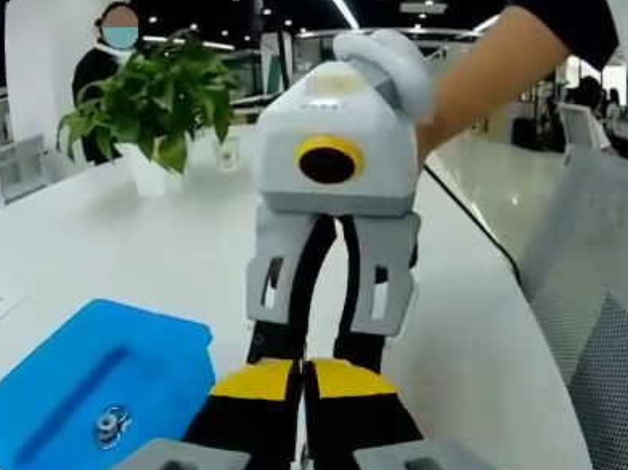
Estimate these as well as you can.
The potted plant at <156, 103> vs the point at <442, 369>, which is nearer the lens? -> the point at <442, 369>
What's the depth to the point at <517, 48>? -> about 20.5 centimetres
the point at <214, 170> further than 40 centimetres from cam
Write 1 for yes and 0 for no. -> 1
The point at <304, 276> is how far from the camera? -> about 16.9 centimetres
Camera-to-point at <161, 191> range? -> about 66.2 centimetres
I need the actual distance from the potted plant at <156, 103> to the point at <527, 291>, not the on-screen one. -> about 61.0 centimetres
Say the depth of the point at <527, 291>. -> about 32.4 centimetres
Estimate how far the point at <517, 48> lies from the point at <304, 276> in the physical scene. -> about 24.1 centimetres
